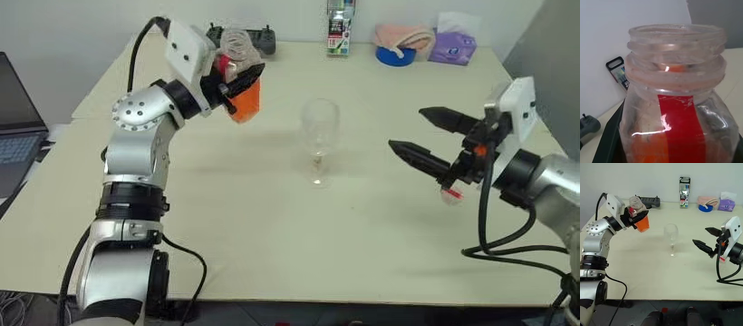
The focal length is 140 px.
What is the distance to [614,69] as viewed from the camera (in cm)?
57.1

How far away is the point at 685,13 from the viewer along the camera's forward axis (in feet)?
2.807

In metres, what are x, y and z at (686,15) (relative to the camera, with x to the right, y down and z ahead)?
(0.154, -0.413, 0.863)

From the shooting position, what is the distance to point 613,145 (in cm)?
6.0

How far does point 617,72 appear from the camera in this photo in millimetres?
572

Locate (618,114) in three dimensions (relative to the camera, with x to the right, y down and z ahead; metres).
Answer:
(-0.024, 0.018, 0.074)

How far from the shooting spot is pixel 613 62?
577 mm

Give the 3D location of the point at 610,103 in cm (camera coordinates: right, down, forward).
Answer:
(-22.6, 9.9, 58.7)

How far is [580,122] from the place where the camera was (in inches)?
17.75

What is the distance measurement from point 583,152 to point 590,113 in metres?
0.166

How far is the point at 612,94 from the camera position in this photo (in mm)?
592

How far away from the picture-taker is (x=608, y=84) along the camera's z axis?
579mm

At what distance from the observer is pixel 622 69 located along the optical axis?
0.583 metres
